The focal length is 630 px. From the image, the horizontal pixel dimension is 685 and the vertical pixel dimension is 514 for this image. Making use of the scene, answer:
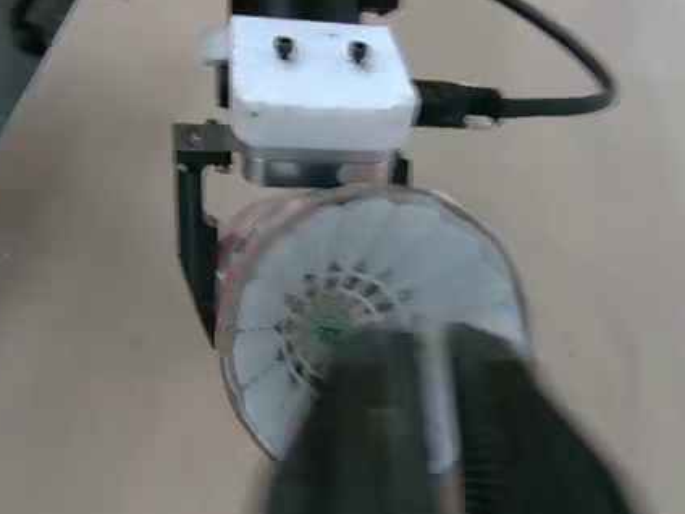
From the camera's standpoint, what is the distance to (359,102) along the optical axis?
0.512 feet

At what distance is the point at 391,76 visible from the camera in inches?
6.48

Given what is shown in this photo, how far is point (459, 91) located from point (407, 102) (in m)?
0.03

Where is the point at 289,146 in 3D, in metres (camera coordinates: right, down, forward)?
(-0.013, -0.028, 0.160)

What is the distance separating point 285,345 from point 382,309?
0.02 metres

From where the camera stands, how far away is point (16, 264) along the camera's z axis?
26.4cm

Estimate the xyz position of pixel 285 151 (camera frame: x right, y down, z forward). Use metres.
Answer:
(-0.014, -0.027, 0.162)

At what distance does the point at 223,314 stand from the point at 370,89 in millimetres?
72

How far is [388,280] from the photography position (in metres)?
0.13

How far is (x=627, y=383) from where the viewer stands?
0.983ft

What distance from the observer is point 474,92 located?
0.18m

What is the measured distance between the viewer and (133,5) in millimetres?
388

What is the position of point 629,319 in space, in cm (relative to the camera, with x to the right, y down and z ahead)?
(15.2, 3.3, 32.5)

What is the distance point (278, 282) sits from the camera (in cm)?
12.2

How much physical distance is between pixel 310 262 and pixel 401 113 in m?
0.05

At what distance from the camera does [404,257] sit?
12.6 cm
